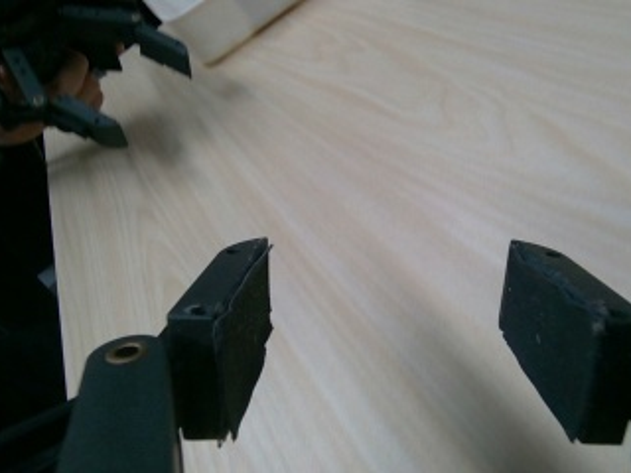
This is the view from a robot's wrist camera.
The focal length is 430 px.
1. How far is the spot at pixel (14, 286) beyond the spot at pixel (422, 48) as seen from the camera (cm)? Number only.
22.7
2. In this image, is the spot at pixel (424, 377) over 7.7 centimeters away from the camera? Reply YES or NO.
YES
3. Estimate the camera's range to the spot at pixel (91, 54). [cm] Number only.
31.9
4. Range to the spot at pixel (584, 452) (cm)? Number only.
11.1
